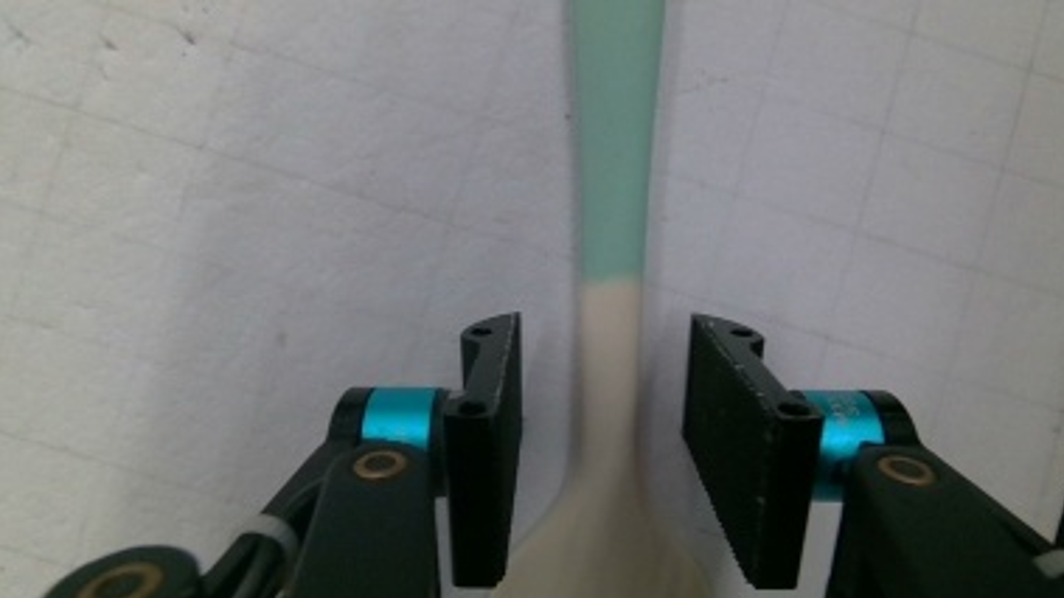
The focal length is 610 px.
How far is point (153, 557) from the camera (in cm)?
5.5
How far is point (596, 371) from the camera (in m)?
0.112
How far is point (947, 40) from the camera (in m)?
0.114
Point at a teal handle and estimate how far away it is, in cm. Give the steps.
Location: (633, 91)
Edges: (579, 140), (649, 140)
Span in the image = 649 − 579 = 70 px
Physical span ≈ 1.3 cm
Depth = focal length × physical span / span in the image = 610 × 1.3 / 70 = 11.3 cm
